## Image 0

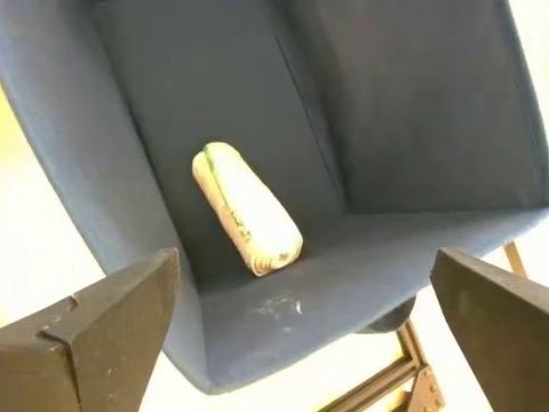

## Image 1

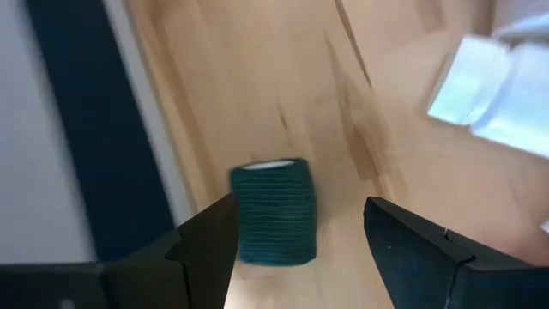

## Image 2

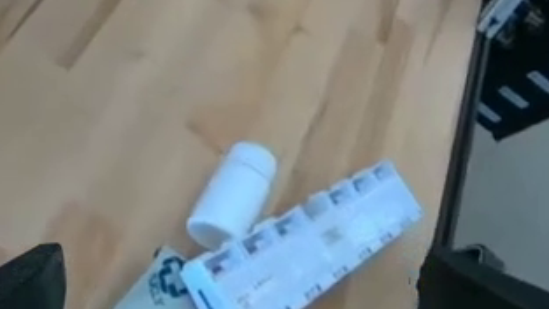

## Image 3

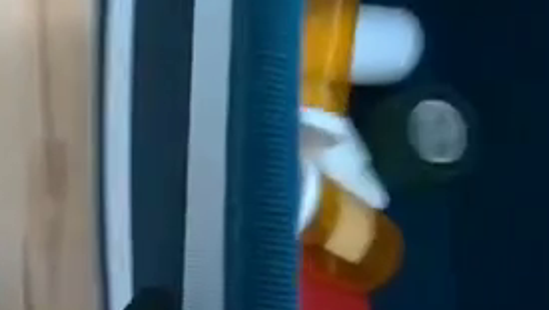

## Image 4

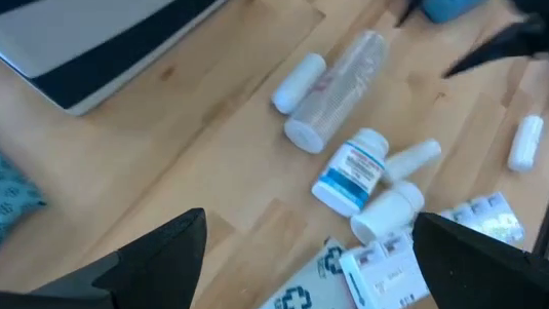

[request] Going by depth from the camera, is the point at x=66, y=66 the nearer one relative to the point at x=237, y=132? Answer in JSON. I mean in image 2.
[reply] {"answer": true}
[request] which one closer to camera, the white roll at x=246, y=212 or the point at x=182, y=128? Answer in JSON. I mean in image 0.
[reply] {"answer": "white roll at x=246, y=212"}
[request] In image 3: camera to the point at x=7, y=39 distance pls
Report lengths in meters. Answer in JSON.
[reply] {"answer_m": 0.345}
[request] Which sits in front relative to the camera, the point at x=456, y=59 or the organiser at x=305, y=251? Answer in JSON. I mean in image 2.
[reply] {"answer": "organiser at x=305, y=251"}
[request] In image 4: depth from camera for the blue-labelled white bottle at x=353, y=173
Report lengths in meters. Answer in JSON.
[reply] {"answer_m": 0.324}
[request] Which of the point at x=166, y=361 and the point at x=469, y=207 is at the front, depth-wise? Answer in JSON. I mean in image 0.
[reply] {"answer": "point at x=469, y=207"}
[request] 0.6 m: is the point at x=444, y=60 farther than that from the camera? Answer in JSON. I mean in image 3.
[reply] {"answer": false}
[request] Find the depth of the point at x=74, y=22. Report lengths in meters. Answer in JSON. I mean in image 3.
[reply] {"answer_m": 0.360}
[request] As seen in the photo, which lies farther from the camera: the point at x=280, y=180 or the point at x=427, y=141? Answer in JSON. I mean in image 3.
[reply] {"answer": "point at x=427, y=141"}
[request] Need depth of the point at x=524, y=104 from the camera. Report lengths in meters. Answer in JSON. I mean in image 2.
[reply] {"answer_m": 0.862}
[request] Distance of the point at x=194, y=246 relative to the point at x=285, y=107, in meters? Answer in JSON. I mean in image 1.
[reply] {"answer_m": 0.132}
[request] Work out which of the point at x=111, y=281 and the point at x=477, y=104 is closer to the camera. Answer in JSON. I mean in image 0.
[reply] {"answer": "point at x=111, y=281"}
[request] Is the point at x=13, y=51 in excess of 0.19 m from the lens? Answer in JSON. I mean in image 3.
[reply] {"answer": true}
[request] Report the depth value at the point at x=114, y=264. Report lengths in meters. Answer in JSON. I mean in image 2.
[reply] {"answer_m": 0.350}
